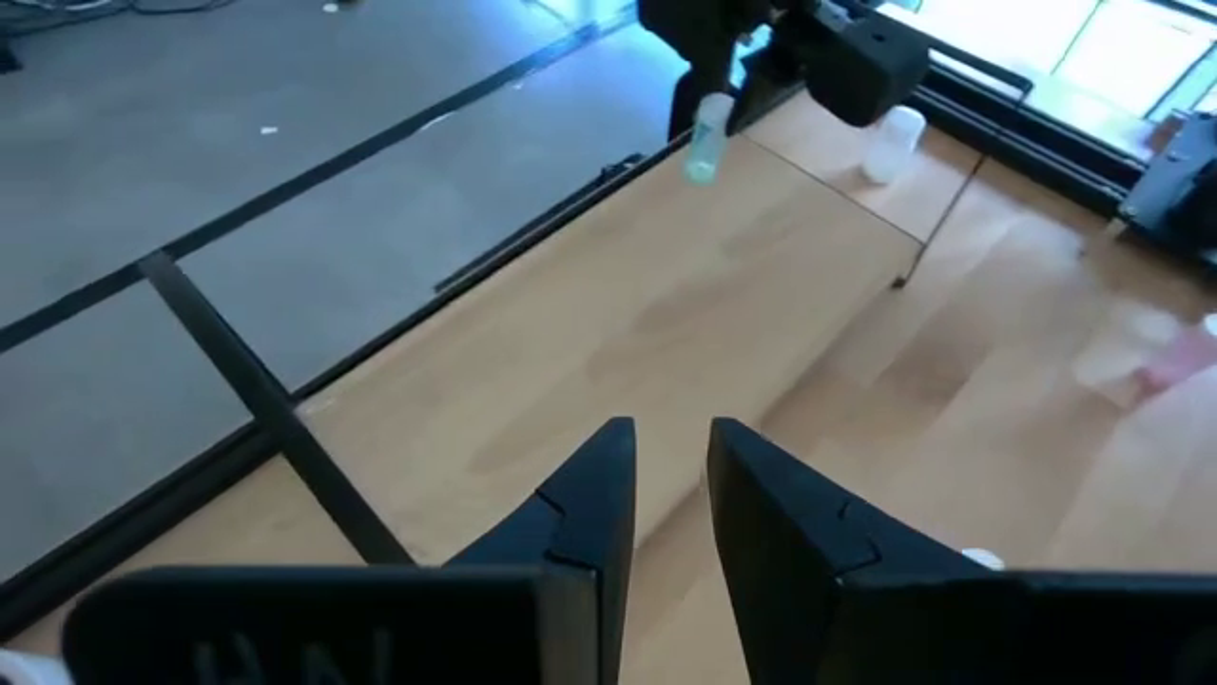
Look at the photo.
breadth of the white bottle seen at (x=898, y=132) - 3.9 cm
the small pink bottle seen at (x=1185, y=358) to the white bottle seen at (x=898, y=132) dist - 27.8 cm
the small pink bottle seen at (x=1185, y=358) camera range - 46.0 cm
